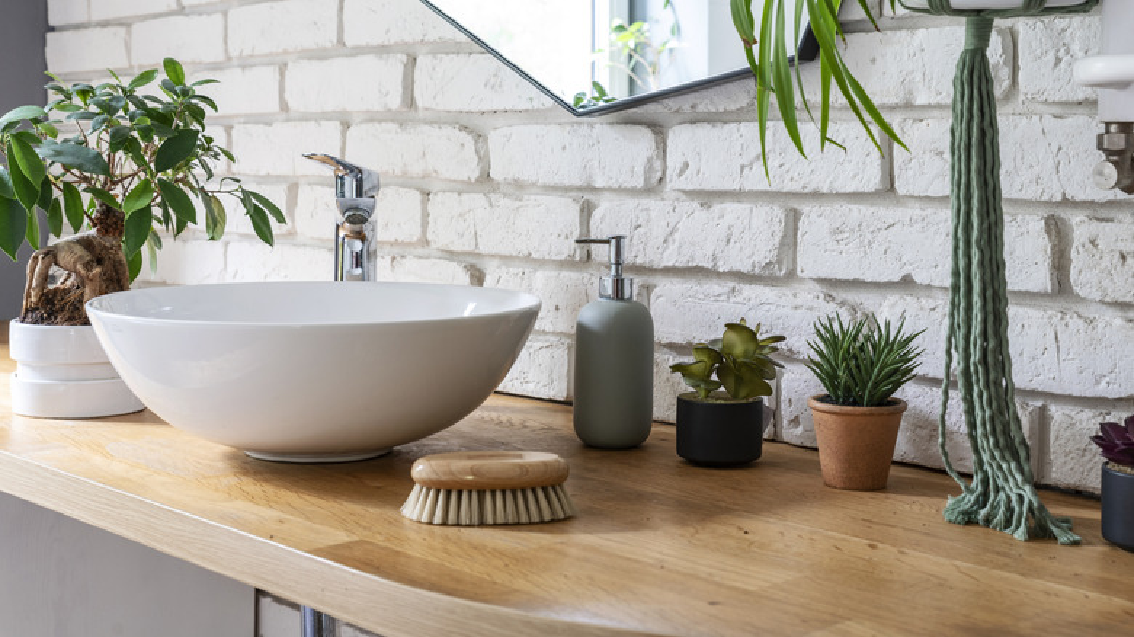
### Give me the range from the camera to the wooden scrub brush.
4.3 feet

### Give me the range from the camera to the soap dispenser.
5.1 feet

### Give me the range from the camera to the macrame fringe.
4.3 feet

